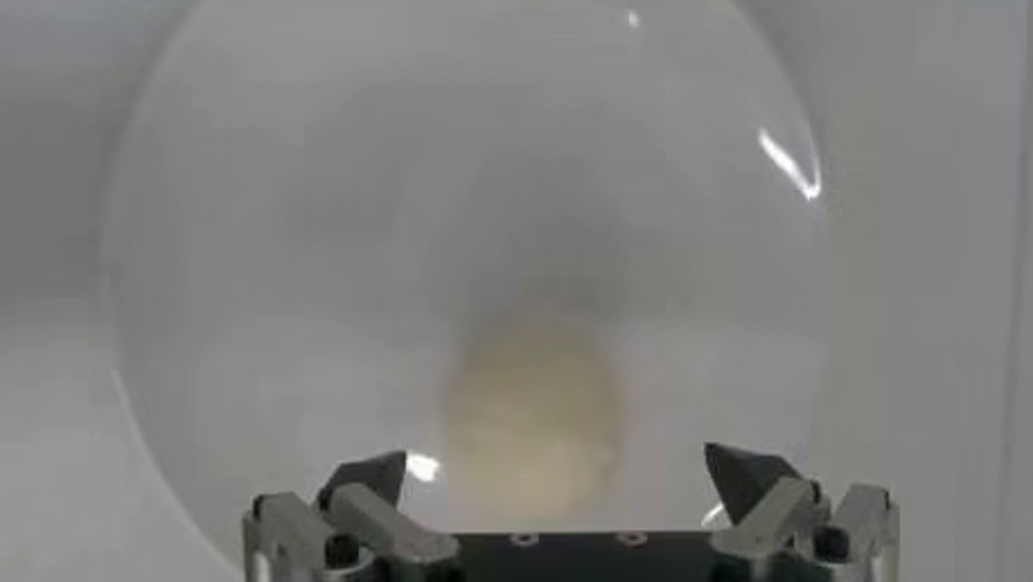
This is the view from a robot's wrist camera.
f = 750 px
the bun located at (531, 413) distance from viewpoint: 13.0 inches
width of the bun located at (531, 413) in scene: 3.4 inches
